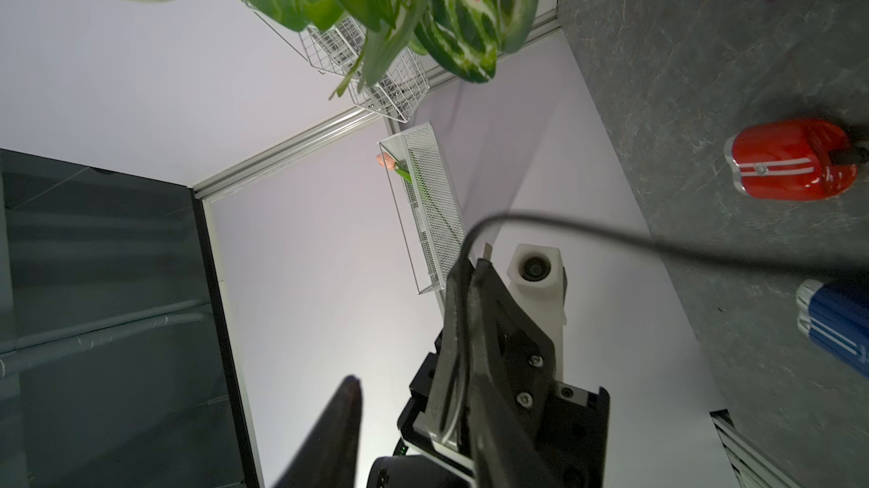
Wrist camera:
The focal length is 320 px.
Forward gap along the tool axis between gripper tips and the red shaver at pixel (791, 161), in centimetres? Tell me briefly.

15.0 cm.

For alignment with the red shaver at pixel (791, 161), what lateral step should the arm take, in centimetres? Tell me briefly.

About 25.8 cm right, I think.

